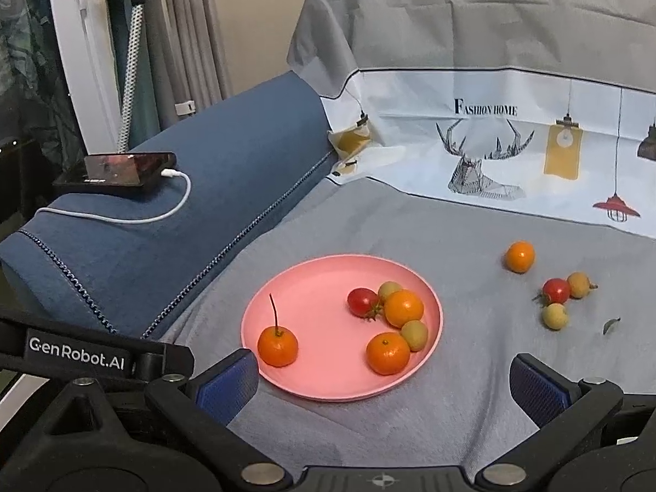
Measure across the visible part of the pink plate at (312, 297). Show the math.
Real size ≈ 19.8 cm
Edges: (240, 327), (442, 327)
Apparent size = 442 - 240 = 202 px
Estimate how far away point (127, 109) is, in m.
0.699
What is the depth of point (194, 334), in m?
0.380
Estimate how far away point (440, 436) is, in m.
0.312
